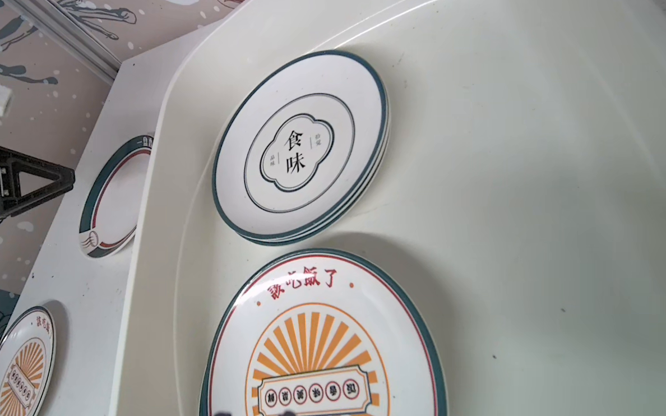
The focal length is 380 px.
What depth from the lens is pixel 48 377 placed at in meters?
0.398

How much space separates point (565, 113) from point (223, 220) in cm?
26.1

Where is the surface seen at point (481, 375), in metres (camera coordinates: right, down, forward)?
(0.081, 0.090, 0.237)

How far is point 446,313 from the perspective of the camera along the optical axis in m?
0.258

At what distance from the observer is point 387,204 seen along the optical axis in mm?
307

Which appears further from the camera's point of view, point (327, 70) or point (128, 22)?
point (128, 22)

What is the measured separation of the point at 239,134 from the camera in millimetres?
386

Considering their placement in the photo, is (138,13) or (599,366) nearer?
(599,366)

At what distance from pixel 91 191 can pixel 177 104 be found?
28.5 cm

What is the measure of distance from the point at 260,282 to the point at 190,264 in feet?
0.254

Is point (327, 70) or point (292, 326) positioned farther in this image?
point (327, 70)

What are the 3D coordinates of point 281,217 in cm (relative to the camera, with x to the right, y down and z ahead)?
(-4.6, 0.8, 32.2)

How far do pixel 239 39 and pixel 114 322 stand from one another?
0.332 metres

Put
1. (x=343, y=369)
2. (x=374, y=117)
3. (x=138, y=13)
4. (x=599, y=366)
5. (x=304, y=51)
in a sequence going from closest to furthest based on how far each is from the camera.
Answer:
1. (x=599, y=366)
2. (x=343, y=369)
3. (x=374, y=117)
4. (x=304, y=51)
5. (x=138, y=13)

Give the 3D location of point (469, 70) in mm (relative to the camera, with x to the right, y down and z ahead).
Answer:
(101, -99, 324)

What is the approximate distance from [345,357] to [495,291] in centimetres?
9.9

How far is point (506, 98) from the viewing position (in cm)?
30.1

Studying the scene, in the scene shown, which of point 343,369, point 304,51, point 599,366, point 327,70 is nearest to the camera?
point 599,366

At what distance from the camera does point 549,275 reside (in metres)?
0.245

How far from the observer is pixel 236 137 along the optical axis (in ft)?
1.265

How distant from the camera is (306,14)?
37.3 centimetres

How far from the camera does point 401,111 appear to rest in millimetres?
336

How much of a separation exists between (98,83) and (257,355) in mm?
697
